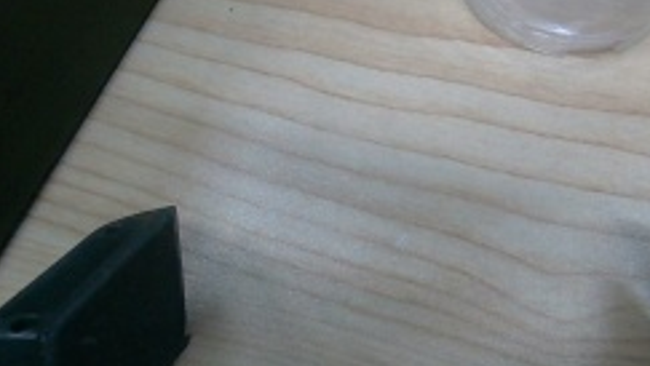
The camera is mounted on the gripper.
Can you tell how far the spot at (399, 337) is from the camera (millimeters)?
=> around 98 mm
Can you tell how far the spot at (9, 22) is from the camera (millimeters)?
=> around 101 mm
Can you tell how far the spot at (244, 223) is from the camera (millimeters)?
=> around 111 mm
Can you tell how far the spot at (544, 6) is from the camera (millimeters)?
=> around 132 mm
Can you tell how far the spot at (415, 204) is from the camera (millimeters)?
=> around 110 mm
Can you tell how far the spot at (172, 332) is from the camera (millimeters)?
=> around 94 mm
